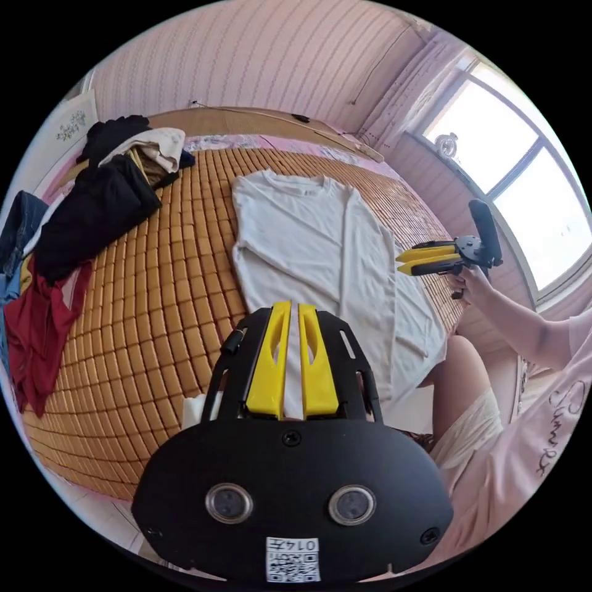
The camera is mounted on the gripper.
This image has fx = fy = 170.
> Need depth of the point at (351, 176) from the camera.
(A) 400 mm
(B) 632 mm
B
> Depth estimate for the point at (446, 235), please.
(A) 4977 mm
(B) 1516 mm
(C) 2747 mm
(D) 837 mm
D
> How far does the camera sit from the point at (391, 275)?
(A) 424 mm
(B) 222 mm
A
